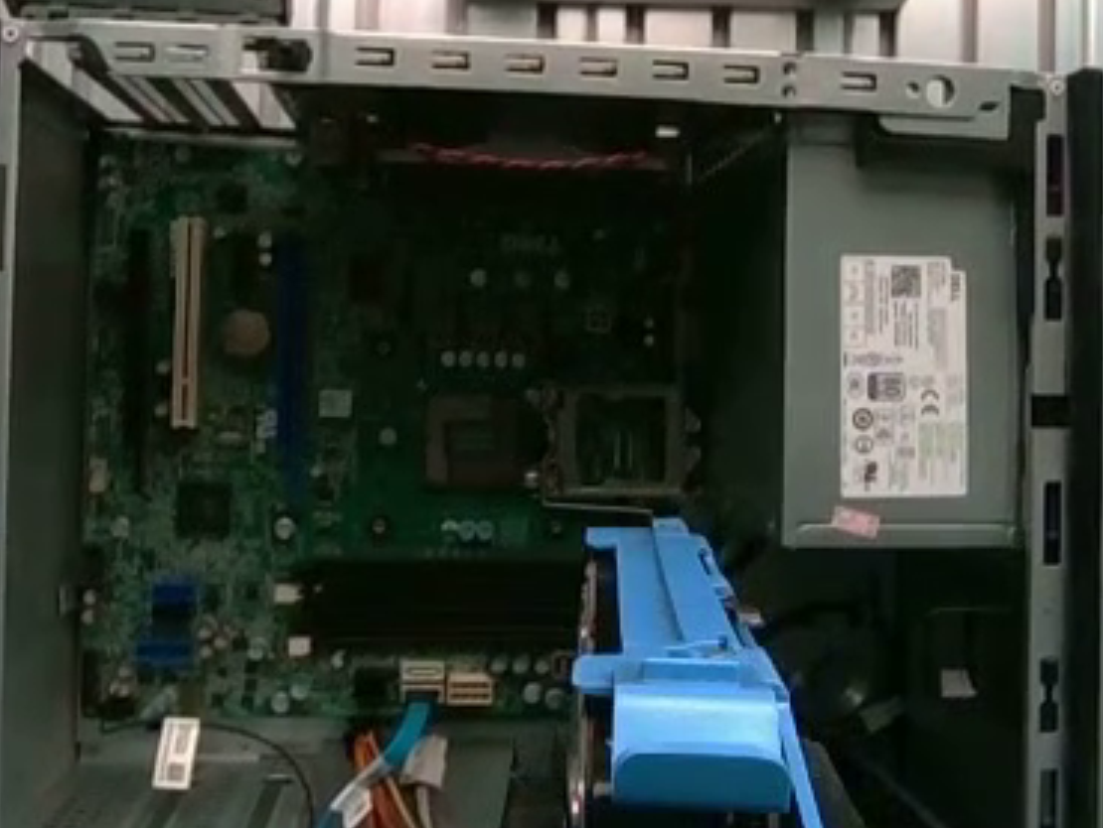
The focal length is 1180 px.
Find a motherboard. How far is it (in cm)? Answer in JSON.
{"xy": [383, 364], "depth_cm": 49.6}
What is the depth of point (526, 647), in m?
0.50
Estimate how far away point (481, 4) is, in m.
0.53
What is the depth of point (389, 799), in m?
0.46
